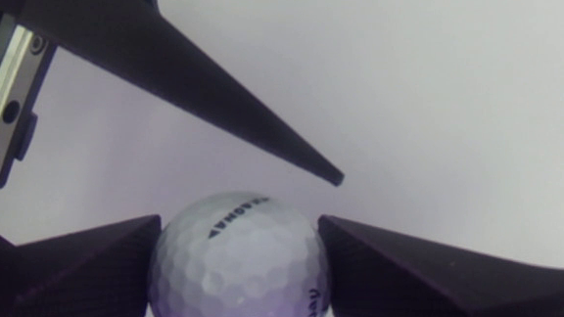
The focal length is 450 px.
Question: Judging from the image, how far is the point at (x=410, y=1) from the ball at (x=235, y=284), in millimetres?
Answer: Close to 186 mm.

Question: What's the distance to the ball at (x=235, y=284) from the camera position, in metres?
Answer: 0.101 m.

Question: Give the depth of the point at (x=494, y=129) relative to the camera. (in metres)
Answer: Maybe 0.190 m.

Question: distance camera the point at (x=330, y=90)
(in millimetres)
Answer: The point at (x=330, y=90) sits about 237 mm away.

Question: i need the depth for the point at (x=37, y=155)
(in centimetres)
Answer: Roughly 36.5 cm.

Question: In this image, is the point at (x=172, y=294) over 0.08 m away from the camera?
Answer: Yes.

